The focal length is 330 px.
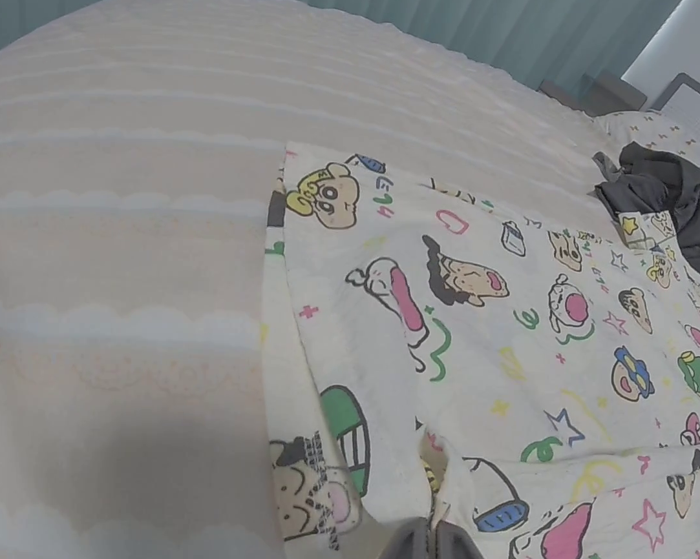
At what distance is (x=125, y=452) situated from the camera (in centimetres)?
9.1

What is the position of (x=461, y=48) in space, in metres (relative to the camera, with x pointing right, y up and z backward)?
(0.396, 0.975, -1.228)

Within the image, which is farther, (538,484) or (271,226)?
(271,226)

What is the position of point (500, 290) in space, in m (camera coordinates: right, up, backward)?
(0.088, -0.004, -0.187)

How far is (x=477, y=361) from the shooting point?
141mm

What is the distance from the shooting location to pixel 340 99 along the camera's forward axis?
0.337 metres

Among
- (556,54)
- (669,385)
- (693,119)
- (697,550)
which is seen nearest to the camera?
(697,550)

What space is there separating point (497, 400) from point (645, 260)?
29.3cm

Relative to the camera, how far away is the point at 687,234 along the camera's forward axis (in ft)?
1.212

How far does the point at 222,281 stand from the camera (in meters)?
0.145

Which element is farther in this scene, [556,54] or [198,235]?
[556,54]

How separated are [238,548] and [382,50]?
73.9cm

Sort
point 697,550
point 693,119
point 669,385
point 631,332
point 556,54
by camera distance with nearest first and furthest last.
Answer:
point 697,550
point 669,385
point 631,332
point 693,119
point 556,54

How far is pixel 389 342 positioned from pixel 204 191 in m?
0.135

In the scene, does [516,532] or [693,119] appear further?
[693,119]

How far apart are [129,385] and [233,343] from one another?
41mm

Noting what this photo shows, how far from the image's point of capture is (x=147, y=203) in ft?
0.561

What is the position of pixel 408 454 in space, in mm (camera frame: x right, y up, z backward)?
(16, -53, -93)

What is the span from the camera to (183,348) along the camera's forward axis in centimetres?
12.1

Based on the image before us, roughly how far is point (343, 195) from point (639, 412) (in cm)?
21.8

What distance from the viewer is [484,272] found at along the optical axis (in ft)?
0.633

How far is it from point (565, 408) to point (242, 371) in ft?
0.496

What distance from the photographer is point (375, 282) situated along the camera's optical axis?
144 mm
